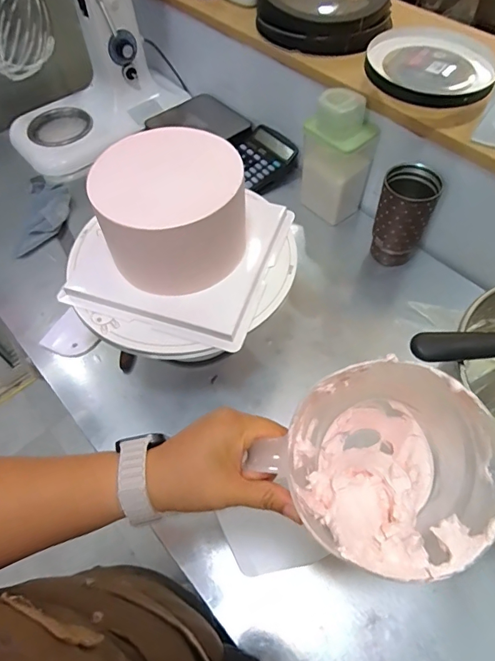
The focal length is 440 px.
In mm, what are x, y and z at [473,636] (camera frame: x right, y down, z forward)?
(233, 314, 460)

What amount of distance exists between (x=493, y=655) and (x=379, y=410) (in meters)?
0.291

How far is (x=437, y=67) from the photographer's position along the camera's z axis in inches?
24.48

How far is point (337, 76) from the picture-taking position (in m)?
0.712

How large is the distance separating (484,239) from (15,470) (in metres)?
0.681

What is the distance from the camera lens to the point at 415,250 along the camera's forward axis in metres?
0.753

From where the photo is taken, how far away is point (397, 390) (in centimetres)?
36.3

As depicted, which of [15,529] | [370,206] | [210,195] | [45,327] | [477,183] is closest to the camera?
[15,529]

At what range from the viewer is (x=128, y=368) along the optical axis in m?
0.656

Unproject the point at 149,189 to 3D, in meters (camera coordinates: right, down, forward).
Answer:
(-0.101, -0.144, 0.455)

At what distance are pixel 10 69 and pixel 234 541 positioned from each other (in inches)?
35.38

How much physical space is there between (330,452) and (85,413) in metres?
0.382

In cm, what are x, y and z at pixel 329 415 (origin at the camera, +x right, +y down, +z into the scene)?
(7.1, 7.5, 39.0)

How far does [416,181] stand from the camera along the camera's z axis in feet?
2.142

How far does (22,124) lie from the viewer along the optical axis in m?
0.954

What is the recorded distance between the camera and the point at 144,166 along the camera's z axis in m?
0.477

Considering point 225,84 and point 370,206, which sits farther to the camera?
point 225,84

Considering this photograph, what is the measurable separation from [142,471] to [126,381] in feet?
1.127

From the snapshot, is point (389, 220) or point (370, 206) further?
point (370, 206)

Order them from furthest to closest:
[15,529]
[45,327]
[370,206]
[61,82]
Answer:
[61,82]
[370,206]
[45,327]
[15,529]

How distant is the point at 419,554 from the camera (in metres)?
0.297

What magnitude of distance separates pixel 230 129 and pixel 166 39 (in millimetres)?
217

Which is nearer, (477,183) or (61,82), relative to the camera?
(477,183)
